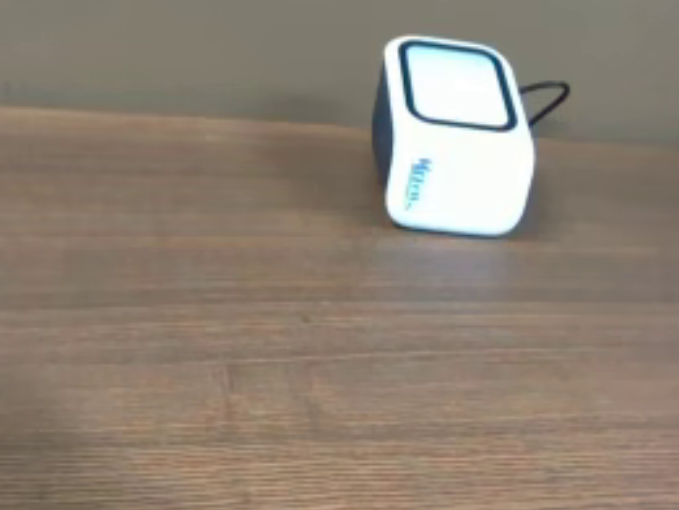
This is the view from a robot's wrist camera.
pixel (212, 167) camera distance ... 56.0 cm
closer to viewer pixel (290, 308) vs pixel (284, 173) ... pixel (290, 308)
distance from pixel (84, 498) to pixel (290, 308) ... 15.9 cm
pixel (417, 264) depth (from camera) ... 50.1 cm
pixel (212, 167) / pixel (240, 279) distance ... 13.1 cm
